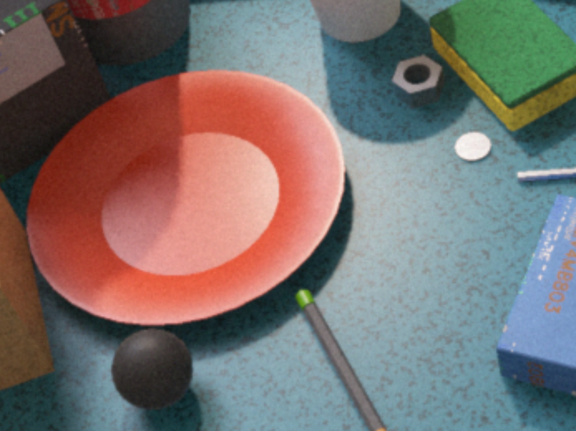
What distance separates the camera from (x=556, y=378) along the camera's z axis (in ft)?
2.179

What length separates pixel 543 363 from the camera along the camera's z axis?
2.159ft

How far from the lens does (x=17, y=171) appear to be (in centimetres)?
83.3

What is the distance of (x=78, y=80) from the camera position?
81.9 centimetres

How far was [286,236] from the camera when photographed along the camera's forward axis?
752 millimetres

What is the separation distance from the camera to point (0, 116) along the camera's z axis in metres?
0.802

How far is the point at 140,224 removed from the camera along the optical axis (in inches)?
31.00

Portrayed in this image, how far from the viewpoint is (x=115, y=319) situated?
737 mm
